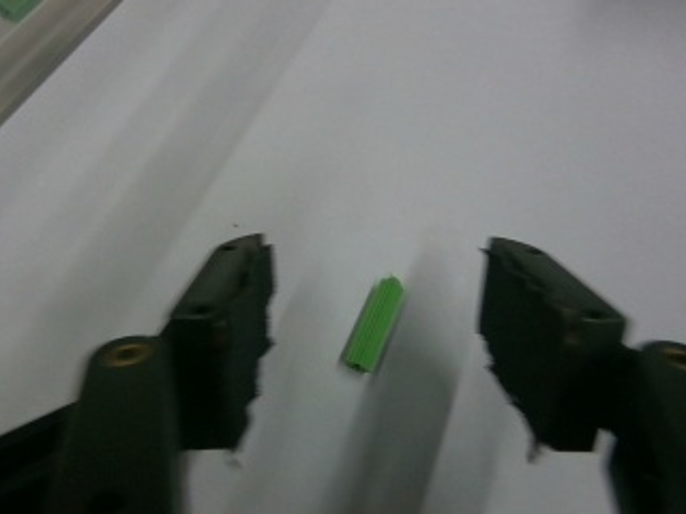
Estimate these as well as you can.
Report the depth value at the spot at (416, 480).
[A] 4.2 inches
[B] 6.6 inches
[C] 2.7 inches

A

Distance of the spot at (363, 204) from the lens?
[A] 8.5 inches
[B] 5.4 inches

B

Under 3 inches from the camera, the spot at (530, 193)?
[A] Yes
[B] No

B

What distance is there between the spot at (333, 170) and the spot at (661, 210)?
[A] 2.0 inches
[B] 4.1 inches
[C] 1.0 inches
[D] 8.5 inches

B

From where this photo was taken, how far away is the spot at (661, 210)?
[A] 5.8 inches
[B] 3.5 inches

A

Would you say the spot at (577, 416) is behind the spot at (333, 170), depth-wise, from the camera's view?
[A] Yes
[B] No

B

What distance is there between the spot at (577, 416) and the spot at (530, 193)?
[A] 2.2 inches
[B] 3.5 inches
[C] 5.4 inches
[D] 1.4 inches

B

